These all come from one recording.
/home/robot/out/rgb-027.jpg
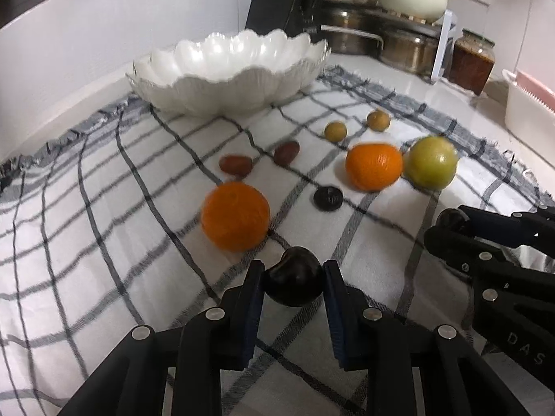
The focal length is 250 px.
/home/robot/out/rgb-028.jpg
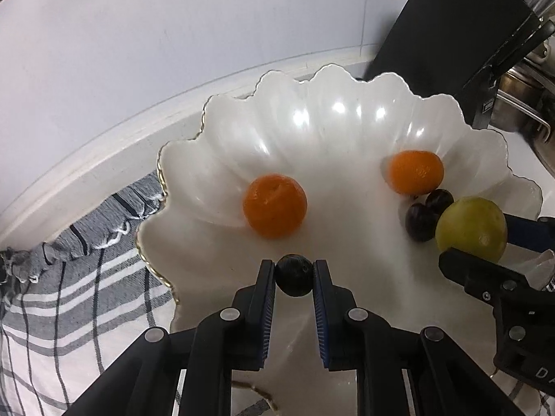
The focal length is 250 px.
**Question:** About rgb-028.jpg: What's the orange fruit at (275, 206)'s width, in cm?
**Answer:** 4.4

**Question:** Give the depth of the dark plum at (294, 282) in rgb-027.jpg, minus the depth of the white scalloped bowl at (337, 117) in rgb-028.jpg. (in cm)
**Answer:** -12.4

